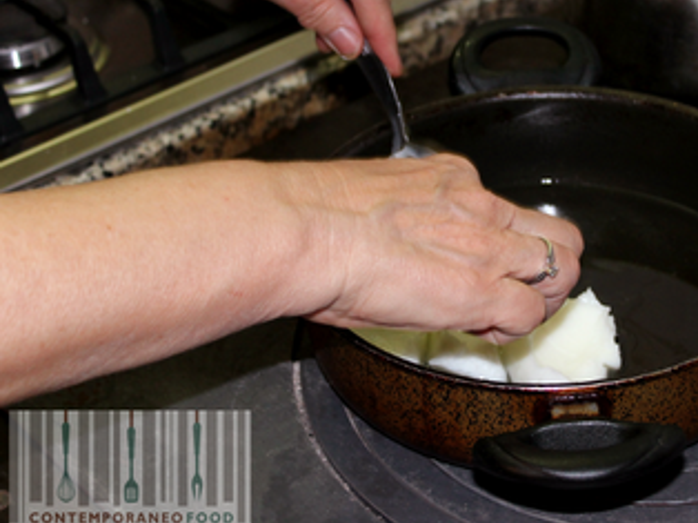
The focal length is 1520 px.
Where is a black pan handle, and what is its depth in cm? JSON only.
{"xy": [579, 452], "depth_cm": 64.2}
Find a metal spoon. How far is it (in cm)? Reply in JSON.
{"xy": [372, 70], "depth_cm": 81.1}
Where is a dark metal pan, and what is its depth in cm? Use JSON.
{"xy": [641, 261], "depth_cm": 85.1}
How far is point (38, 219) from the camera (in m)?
0.59
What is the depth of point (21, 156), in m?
0.89
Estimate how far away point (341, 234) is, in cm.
64.5
